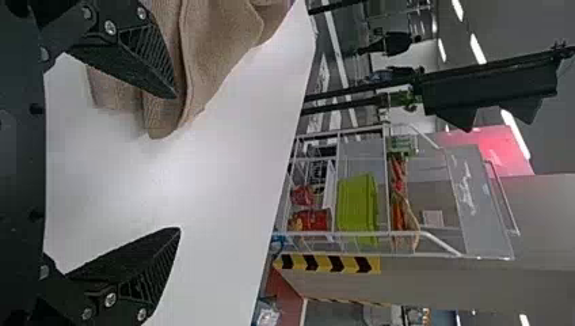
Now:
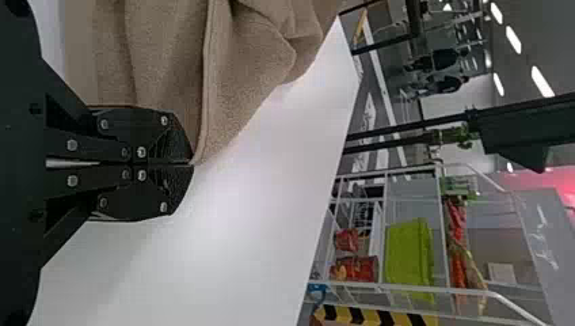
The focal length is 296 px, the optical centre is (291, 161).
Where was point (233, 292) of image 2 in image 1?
[219, 222]
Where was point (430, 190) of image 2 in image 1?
[377, 149]
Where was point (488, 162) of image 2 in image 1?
[430, 124]
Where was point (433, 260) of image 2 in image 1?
[377, 209]
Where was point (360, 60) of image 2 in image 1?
[315, 20]
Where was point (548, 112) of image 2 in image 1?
[478, 77]
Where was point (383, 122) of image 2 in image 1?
[336, 84]
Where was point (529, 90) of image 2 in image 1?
[467, 56]
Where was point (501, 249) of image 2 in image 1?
[433, 198]
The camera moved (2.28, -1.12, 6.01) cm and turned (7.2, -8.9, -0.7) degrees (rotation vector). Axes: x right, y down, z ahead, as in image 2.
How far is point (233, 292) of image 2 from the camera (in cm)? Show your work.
Same point in image 1: (219, 222)
Lens distortion: small
Corrected for the turn = (219, 222) rotated by (-7.2, 8.9, 0.7) degrees = (264, 259)
Shift in y = 259 - 292 = -33 px
Pixels from centre = 259 - 161 = 98 px
Depth = (focal length × move down - pixels from centre × move ahead) / shift = (296 × (-1.12) - 98 × 6.01) / (-33) = (-331.52 - 588.98) / (-33) = -920.5 / (-33) = 27.9 cm
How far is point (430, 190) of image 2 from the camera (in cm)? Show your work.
Same point in image 1: (377, 149)
Lens distortion: small
Corrected for the turn = (377, 149) rotated by (-7.2, 8.9, 0.7) degrees = (430, 188)
Shift in y = 188 - 190 = -2 px, too small to triangulate
Depth by eye ≈ 222.3 cm
